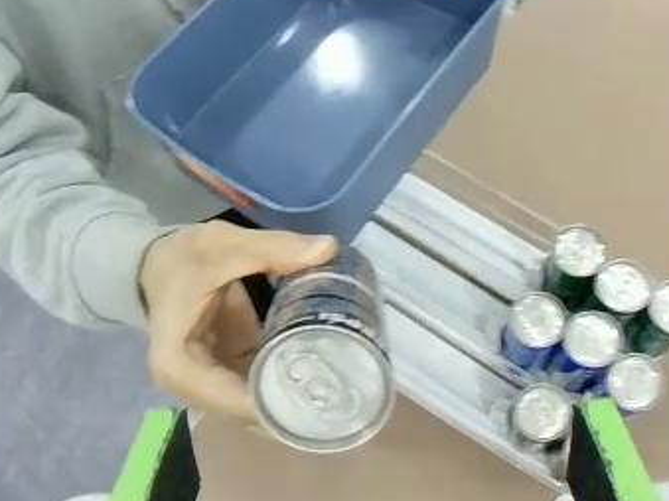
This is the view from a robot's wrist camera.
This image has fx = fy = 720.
Operator: What's the camera depth reading for the spot at pixel <70, 387>?
A: 1.077 m B: 1.748 m
Robot: B
Operator: Which one is more in the foreground, the dispenser at <441, 281> or the bin at <324, 73>?
A: the dispenser B: the bin
Robot: B
Operator: is the spot at pixel <332, 162> behind the spot at pixel <137, 150> depth-wise
A: No B: Yes
Robot: A
Operator: Figure out whether the spot at pixel <419, 348> or the spot at pixel <338, 10> is nearer the camera.
A: the spot at pixel <338, 10> B: the spot at pixel <419, 348>
Robot: A
Operator: The dispenser at <441, 281> and the spot at pixel <70, 387>: distance?
A: 1.304 m B: 3.375 m C: 2.098 m
Robot: A
Operator: How far away does the spot at pixel <103, 397> sit from the point where this was shot?
A: 1.119 m B: 0.725 m C: 1.727 m
Robot: C
Operator: The spot at pixel <415, 227> — depth?
A: 0.114 m B: 0.219 m C: 0.805 m D: 0.420 m
Robot: C
